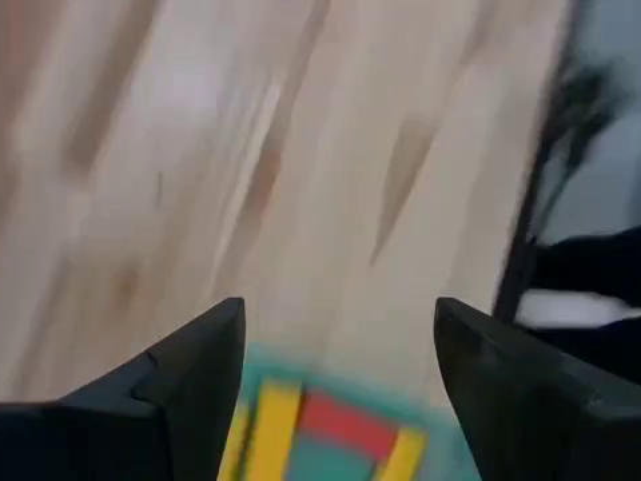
Operator: depth from camera for pixel x=529, y=199
Tell me briefly.
Robot: Estimated at 402 millimetres.
Operator: How far from the camera would you say pixel x=429, y=219 is? Tell me briefly.
Robot: Around 351 millimetres.
Operator: Are the camera and pixel x=250, y=269 less than 400 millimetres apart?
Robot: Yes
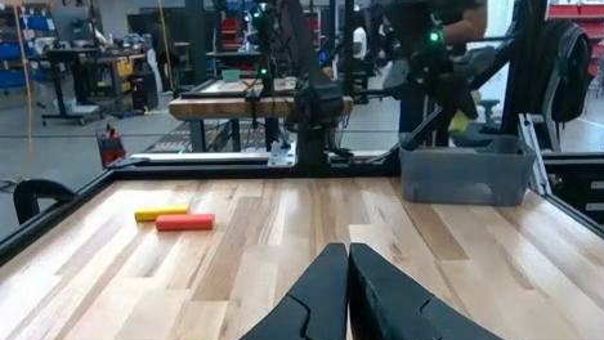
Operator: depth from camera for pixel x=61, y=35
Tell me briefly.
Robot: Estimated at 4462 millimetres.
Operator: How far from the camera would you say pixel x=90, y=226 is? Tell me briefly.
Robot: Around 573 millimetres.
Operator: Are the camera and pixel x=186, y=168 less than 500 millimetres apart?
Robot: No
